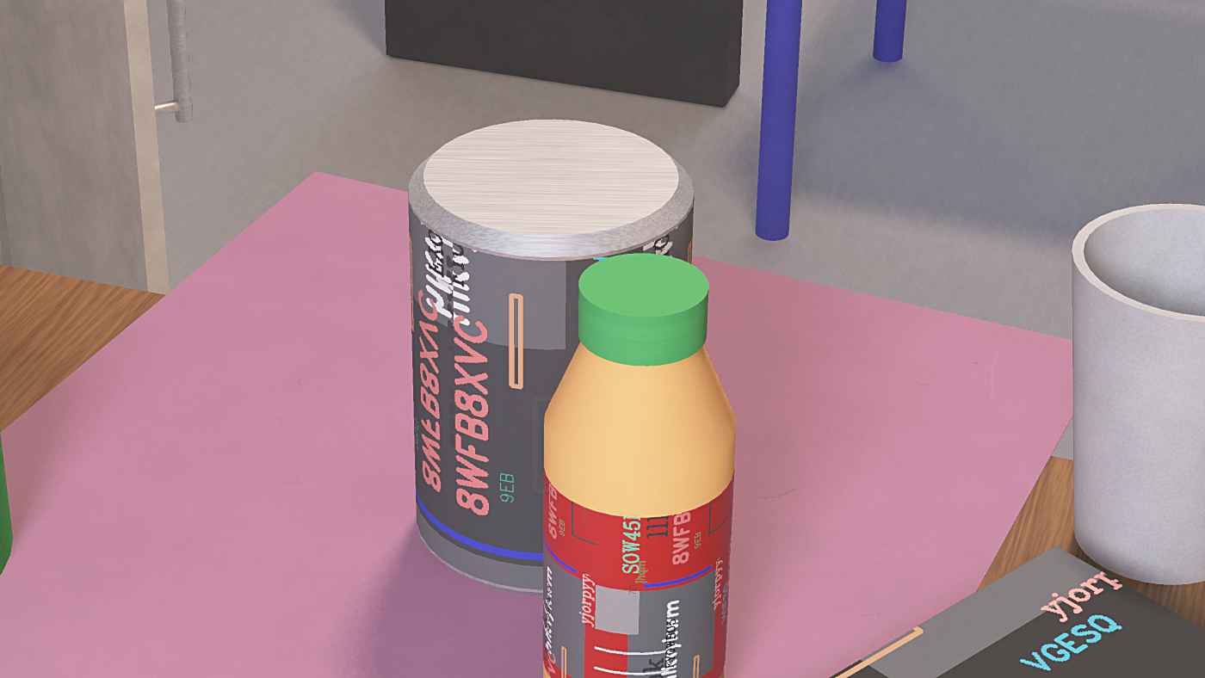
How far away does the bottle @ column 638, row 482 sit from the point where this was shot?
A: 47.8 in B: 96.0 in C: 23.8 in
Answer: C
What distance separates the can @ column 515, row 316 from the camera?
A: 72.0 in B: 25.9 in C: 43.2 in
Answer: B
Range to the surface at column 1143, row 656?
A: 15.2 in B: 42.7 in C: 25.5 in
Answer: C
